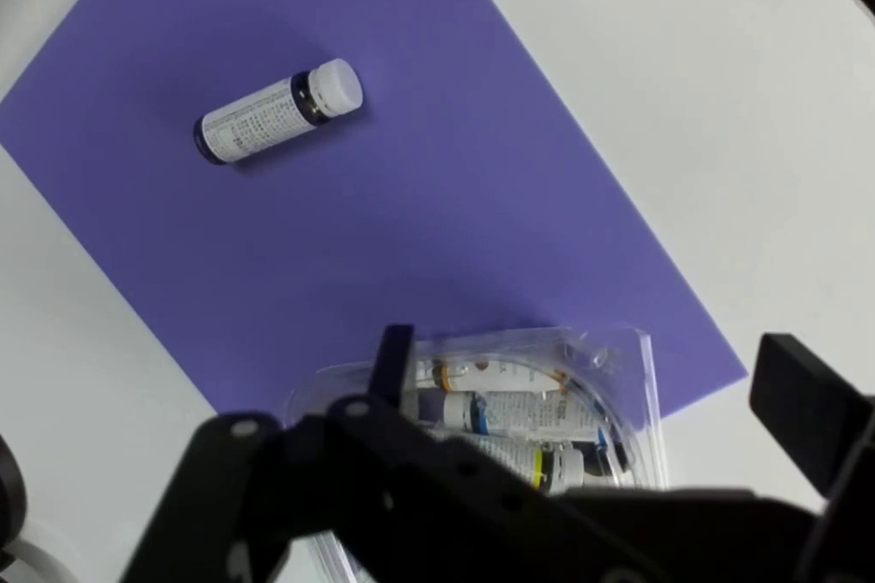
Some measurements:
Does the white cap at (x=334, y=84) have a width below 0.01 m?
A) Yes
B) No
B
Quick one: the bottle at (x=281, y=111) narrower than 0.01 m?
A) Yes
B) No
B
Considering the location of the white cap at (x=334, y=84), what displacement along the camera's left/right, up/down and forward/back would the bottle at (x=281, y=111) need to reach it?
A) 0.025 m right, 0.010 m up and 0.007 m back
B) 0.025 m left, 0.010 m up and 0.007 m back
A
